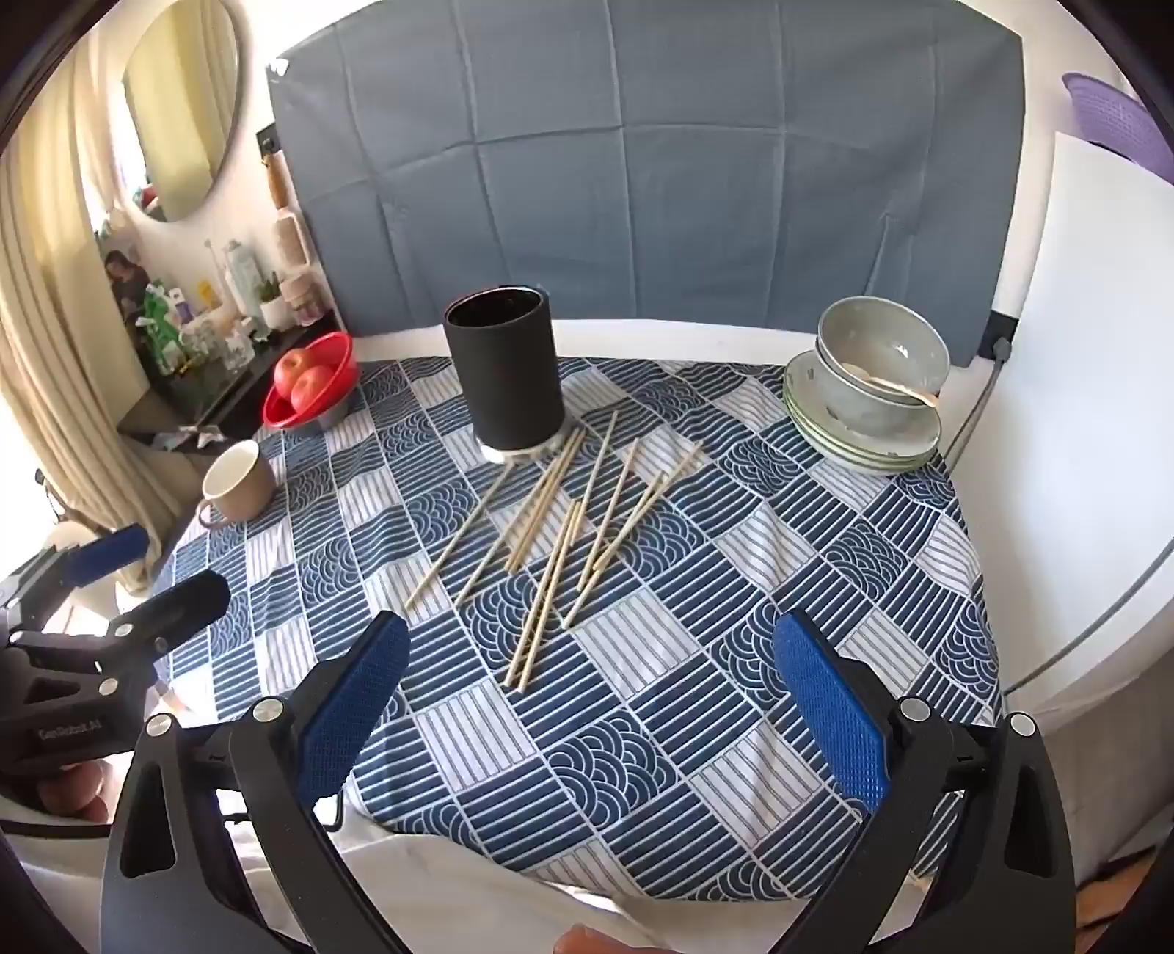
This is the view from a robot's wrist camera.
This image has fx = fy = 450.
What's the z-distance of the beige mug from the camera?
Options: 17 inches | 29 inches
17 inches
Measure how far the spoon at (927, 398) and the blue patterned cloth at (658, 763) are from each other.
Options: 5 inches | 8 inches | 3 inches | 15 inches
15 inches
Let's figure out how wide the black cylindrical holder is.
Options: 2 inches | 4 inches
4 inches
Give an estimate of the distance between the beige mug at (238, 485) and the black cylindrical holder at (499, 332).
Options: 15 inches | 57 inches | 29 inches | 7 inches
15 inches
